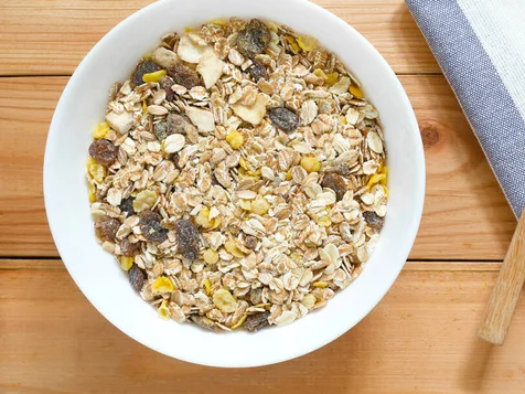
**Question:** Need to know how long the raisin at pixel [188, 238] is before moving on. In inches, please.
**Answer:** A ruler laid along the raisin at pixel [188, 238] would read about 0.6 inches.

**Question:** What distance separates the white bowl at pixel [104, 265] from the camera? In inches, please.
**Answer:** Seen from the camera, the white bowl at pixel [104, 265] lies at a depth of 15.8 inches.

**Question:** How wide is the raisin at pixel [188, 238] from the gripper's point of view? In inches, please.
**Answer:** To grasp the raisin at pixel [188, 238], the gripper must open about 0.4 inches.

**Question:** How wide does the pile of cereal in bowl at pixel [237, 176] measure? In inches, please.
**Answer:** The physical width of the pile of cereal in bowl at pixel [237, 176] comes out to 4.8 inches.

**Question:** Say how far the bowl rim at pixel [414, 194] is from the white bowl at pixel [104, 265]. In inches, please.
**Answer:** The white bowl at pixel [104, 265] lies at a distance from the bowl rim at pixel [414, 194] of about 5.0 inches.

